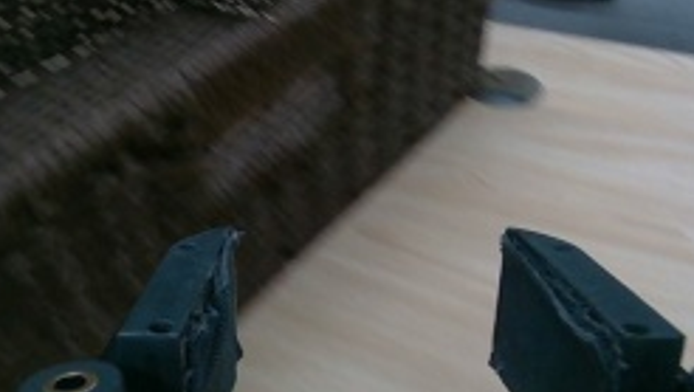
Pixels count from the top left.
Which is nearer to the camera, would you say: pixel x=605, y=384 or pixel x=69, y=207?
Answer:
pixel x=605, y=384
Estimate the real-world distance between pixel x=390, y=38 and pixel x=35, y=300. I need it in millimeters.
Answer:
181
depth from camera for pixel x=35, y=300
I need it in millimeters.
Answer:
171
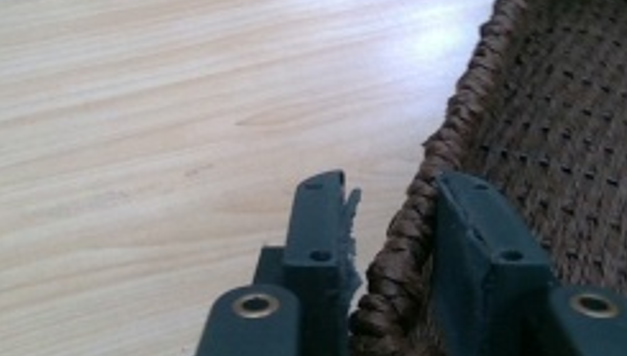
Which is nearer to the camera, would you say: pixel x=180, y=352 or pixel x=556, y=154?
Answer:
pixel x=180, y=352
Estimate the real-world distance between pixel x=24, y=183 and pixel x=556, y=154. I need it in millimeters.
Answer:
261
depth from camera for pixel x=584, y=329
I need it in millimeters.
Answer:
64
